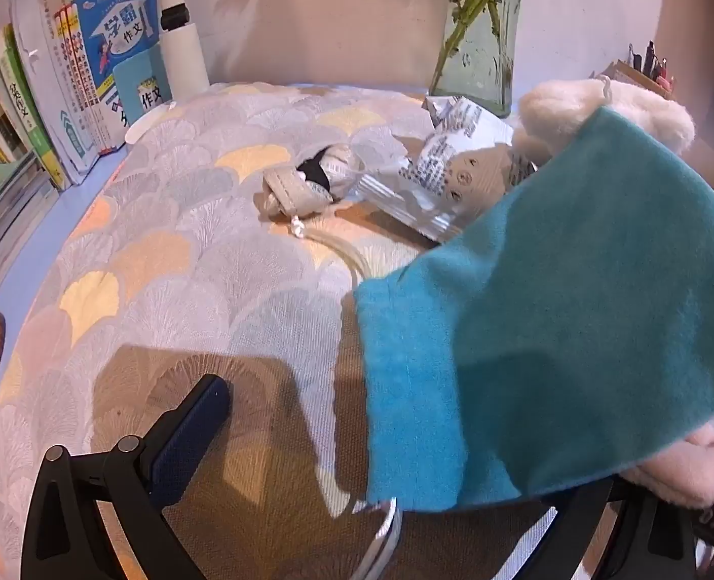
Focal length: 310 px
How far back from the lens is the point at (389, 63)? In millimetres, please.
It's about 305 millimetres away.
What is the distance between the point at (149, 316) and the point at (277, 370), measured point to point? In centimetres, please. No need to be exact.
Just about 7 centimetres.
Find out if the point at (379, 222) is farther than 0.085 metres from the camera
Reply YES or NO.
YES
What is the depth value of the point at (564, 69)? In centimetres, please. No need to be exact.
Estimated at 26 centimetres.
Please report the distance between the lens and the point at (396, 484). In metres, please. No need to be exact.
I'd say 0.07 metres.
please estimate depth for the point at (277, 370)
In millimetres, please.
Somewhere near 114 millimetres.
